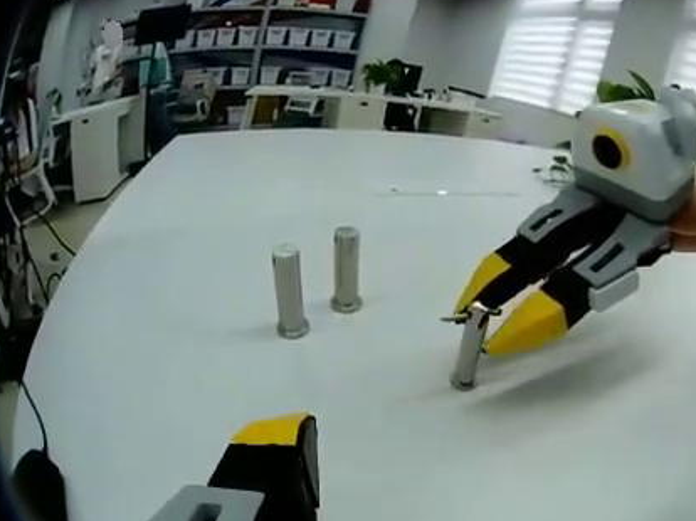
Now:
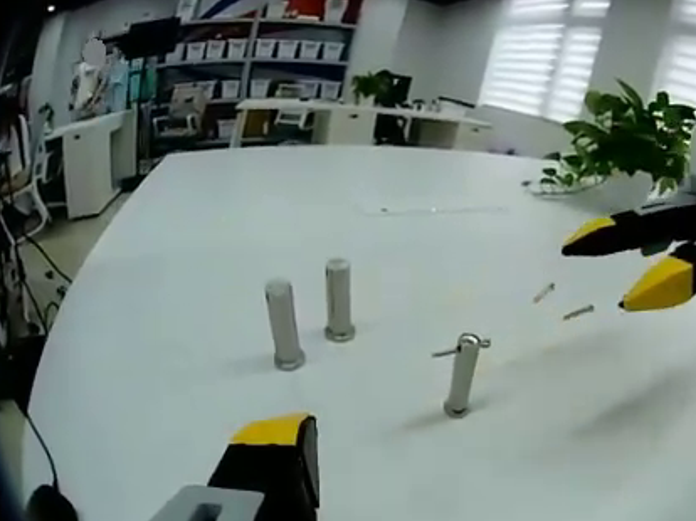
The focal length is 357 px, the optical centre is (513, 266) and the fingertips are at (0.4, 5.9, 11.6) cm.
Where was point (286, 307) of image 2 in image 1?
[293, 276]
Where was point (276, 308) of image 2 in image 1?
[282, 276]
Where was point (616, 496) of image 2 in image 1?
[622, 479]
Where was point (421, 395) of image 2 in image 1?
[426, 367]
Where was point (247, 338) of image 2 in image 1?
[252, 308]
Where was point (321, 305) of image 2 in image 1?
[328, 275]
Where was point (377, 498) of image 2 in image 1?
[379, 472]
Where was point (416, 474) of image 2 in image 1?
[420, 448]
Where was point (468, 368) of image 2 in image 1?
[475, 342]
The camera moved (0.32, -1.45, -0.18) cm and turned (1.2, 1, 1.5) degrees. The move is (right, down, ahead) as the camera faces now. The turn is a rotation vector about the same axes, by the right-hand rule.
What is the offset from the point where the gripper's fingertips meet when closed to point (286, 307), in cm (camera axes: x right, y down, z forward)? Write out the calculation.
In image 1: (293, 276)
Lens distortion: too large to triangulate
Estimated depth ≈ 20.0 cm
Right of the camera ≈ -15.0 cm
Down from the camera ≈ 2.8 cm
Offset = (right, down, depth) − fingertips = (-15.0, 2.8, 20.0) − (0.4, 5.9, 11.6) = (-15.4, -3.1, 8.4) cm
Between the fingers? no
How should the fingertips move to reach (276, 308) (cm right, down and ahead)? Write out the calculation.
In image 1: (282, 276)
Lens distortion: too large to triangulate
Estimated depth ≈ 19.4 cm
Right of the camera ≈ -15.5 cm
Down from the camera ≈ 2.8 cm
Offset = (right, down, depth) − fingertips = (-15.5, 2.8, 19.4) − (0.4, 5.9, 11.6) = (-15.9, -3.1, 7.8) cm
Between the fingers? no
